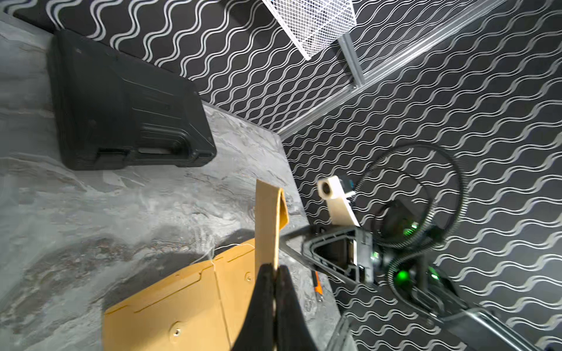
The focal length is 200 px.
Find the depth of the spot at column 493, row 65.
58.3 centimeters
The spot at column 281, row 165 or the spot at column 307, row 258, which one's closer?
The spot at column 307, row 258
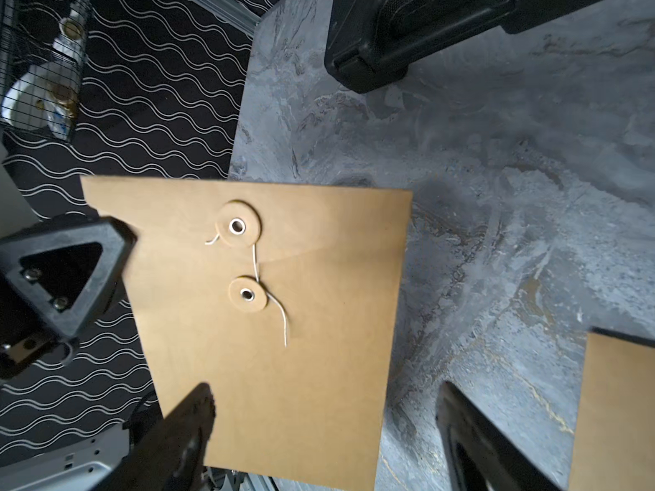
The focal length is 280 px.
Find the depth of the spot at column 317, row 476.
21.9 centimeters
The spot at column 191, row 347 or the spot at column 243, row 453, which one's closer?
The spot at column 191, row 347
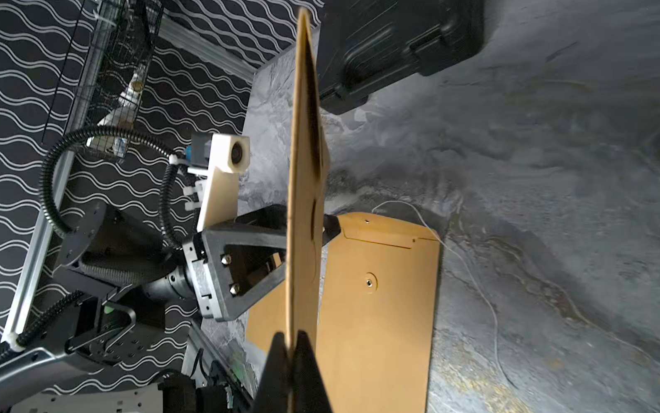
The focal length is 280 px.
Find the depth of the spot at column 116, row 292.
25.7 centimeters
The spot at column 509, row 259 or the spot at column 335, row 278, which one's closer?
The spot at column 509, row 259
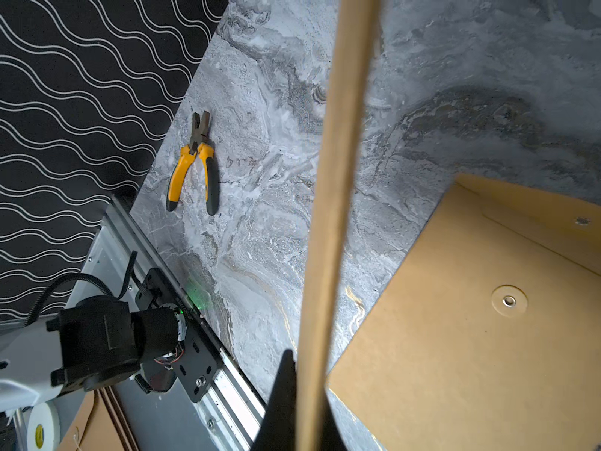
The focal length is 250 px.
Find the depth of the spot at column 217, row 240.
37.5 centimeters
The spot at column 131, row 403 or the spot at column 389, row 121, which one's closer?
The spot at column 389, row 121
